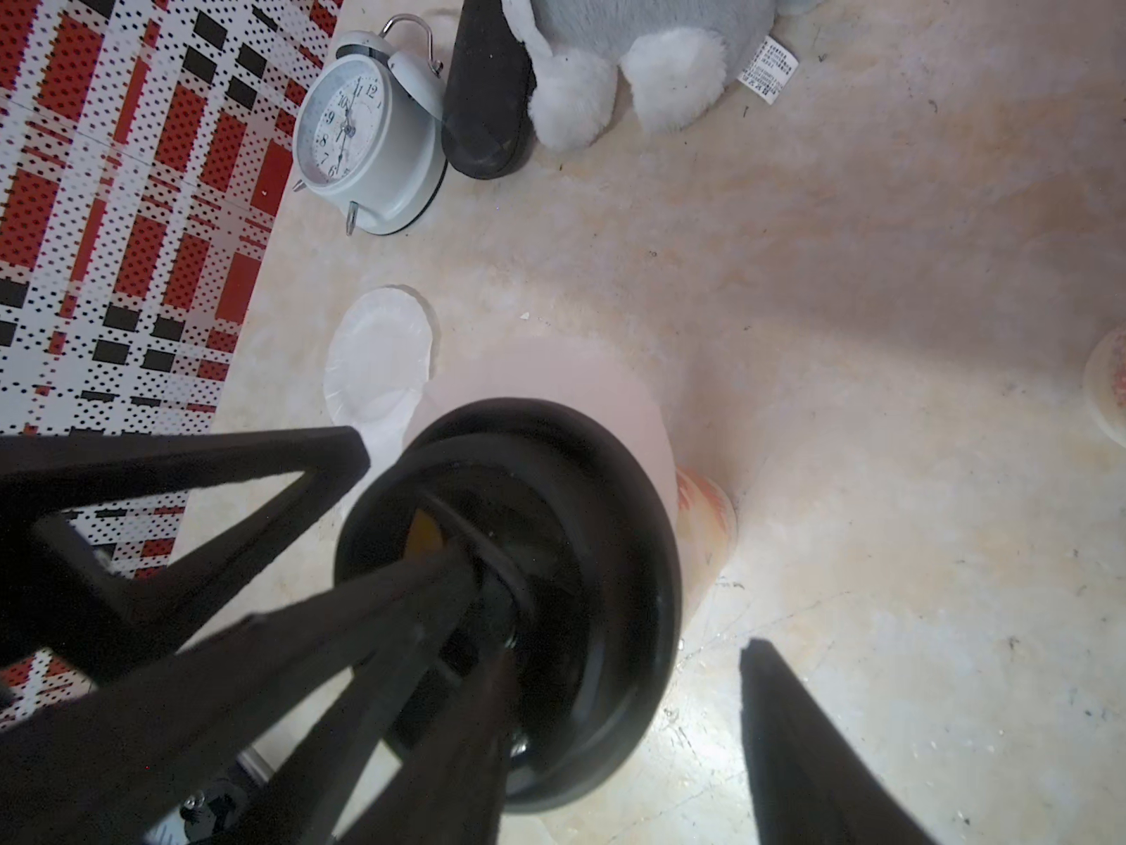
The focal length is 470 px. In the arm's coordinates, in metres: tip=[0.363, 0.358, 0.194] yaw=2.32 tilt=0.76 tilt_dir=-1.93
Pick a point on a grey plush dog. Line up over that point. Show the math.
Grey plush dog: pixel (680, 45)
Going straight down, the gripper lands at: (626, 683)
Error right in the picture ≈ -0.016 m (measured in the arm's xy plane; from this camera angle, the point appears right of the landing spot)
Error up in the picture ≈ 0.263 m
Picture right, in the arm's axes = (cos(yaw), sin(yaw)) = (cos(2.32), sin(2.32)) = (-0.681, 0.732)
Picture up, in the arm's axes = (-sin(yaw), cos(yaw)) = (-0.732, -0.681)
Move = error right · picture right + error up · picture up = -0.016 · (-0.681, 0.732) + 0.263 · (-0.732, -0.681) = (-0.182, -0.191) m
Target = tip + move = (0.363, 0.358) + (-0.182, -0.191) = (0.181, 0.167) m
Length of the move = √((-0.182)² + (-0.191)²) = 0.264 m
Lined up before moving (within 0.02 m)? 0.264 ≥ 0.02, so no
